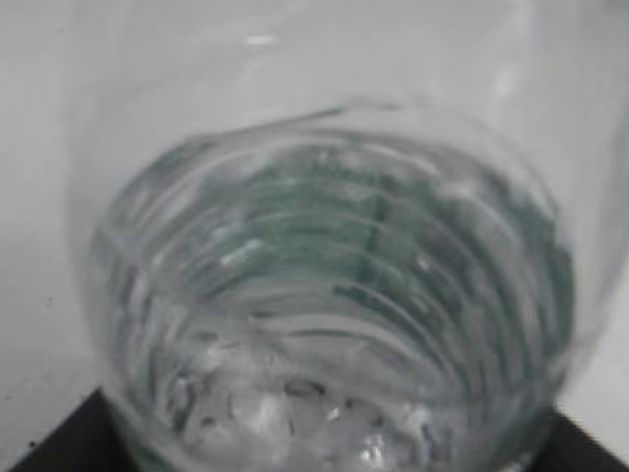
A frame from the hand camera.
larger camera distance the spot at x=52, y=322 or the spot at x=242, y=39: the spot at x=242, y=39
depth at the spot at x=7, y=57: 10.8 inches
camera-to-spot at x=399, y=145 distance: 10.2 inches
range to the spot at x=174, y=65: 11.2 inches
